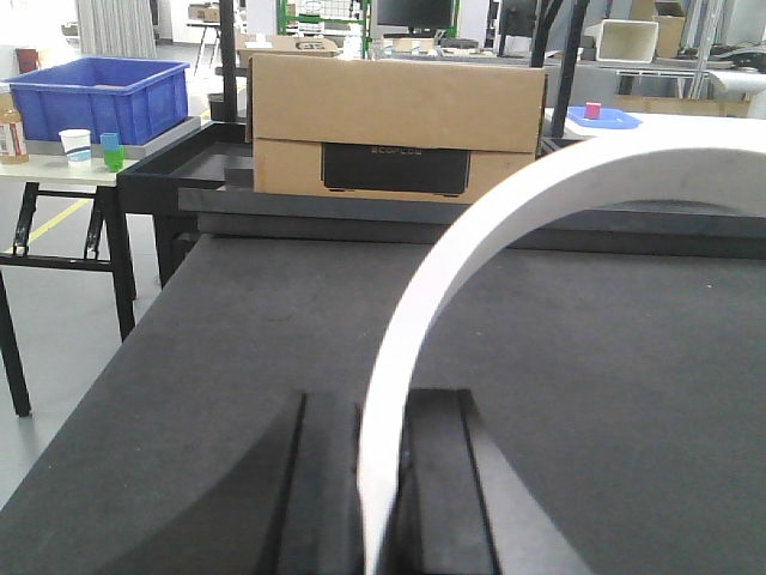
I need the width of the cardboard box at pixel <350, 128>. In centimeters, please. About 21 centimeters.
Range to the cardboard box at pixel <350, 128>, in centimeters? It's roughly 94 centimeters from the lens.
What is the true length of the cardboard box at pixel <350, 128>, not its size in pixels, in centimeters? About 45 centimeters, I think.
